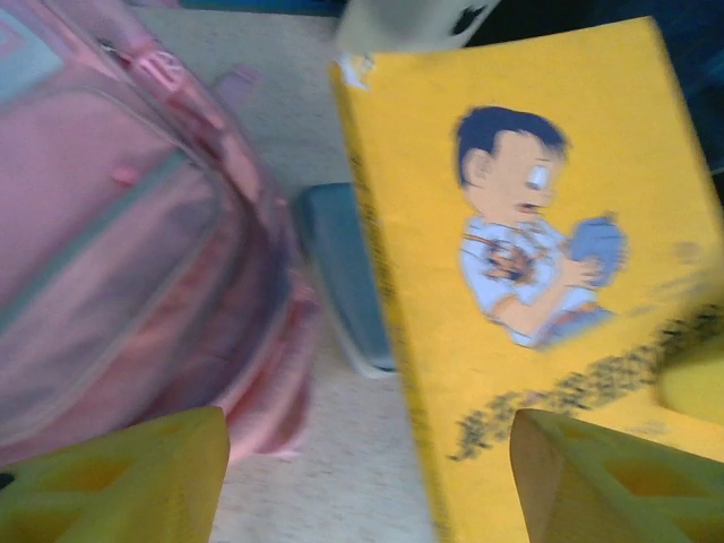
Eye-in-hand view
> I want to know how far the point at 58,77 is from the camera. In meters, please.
0.268 meters
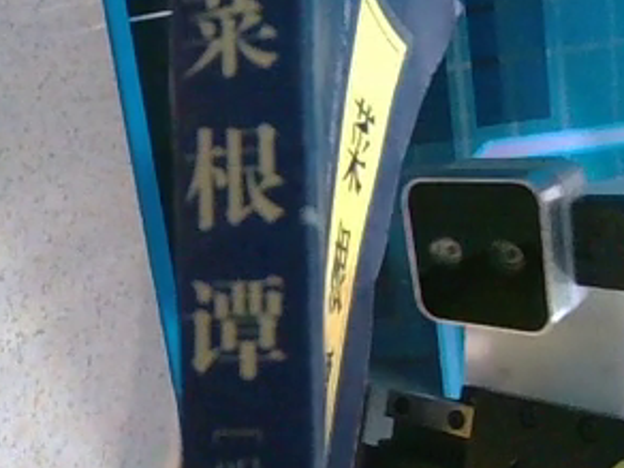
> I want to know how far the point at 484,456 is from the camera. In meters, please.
0.221 meters
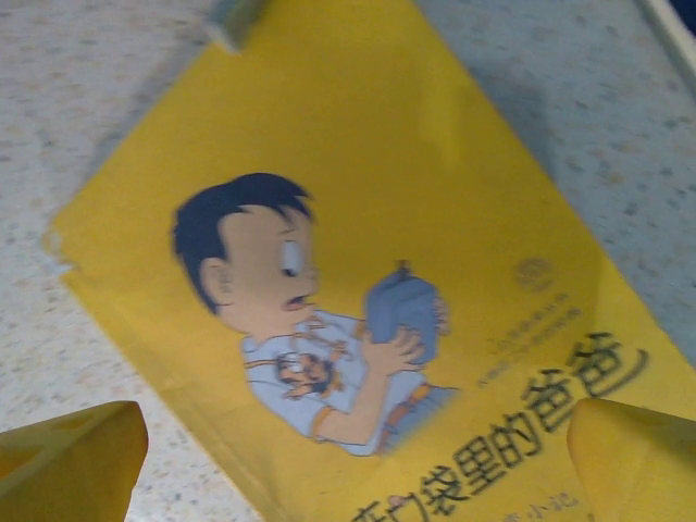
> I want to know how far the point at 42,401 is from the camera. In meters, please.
0.177 meters
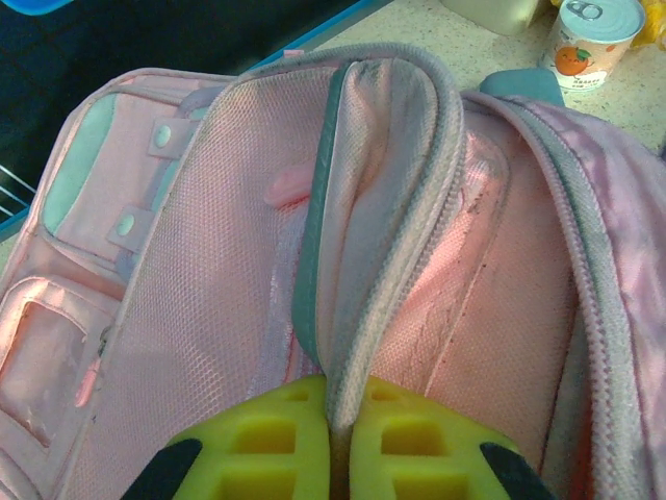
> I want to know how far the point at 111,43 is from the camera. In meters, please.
0.400 meters
